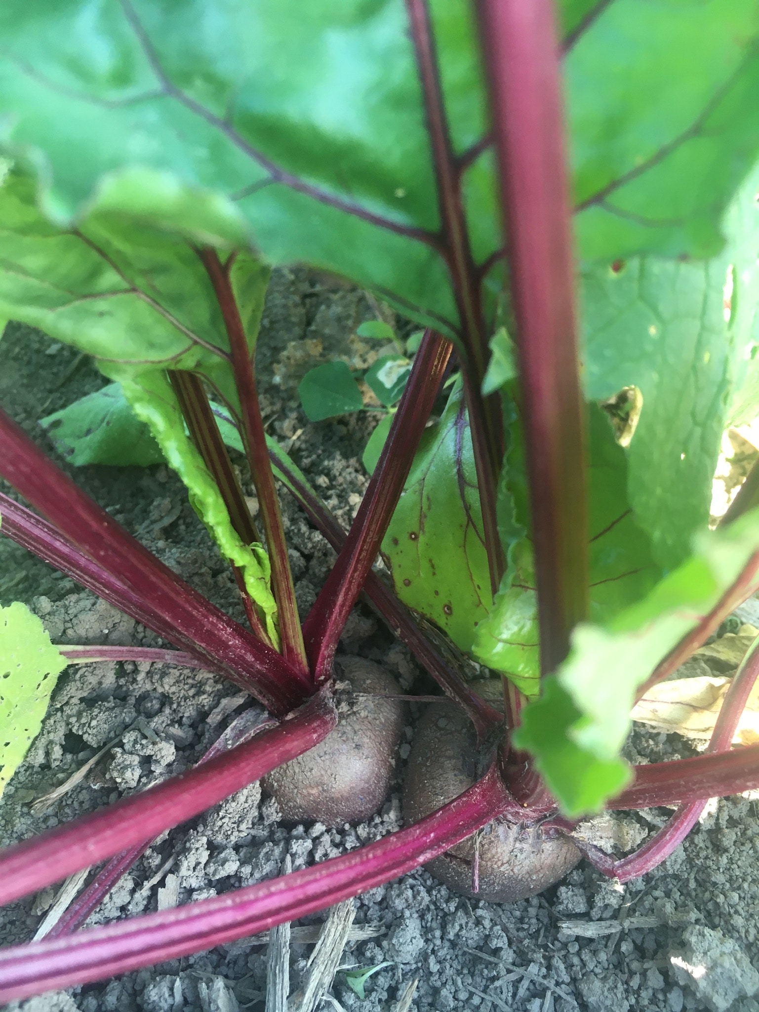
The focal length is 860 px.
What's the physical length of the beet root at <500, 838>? Approximately 2.7 inches
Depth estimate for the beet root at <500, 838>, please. Approximately 10.9 inches
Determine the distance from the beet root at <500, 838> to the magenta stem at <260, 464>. Approximately 5.6 inches
